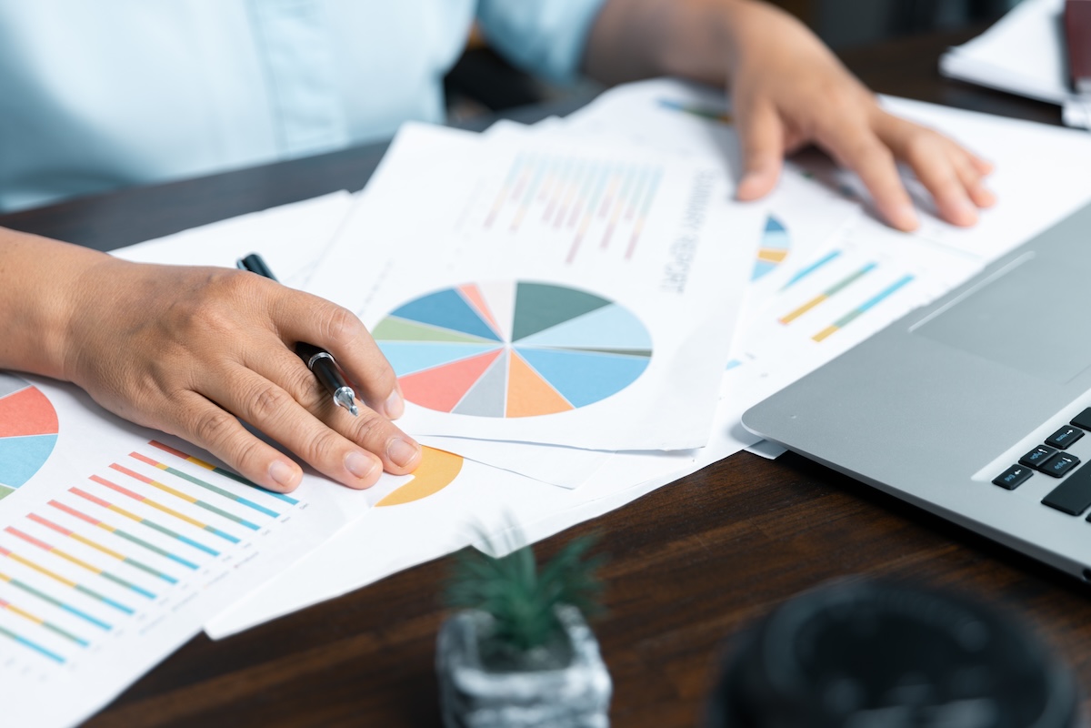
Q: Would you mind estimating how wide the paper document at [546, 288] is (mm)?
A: 213
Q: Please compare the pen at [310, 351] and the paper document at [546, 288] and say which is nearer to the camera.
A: pen
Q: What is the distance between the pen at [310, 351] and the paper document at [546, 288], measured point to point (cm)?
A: 15.6
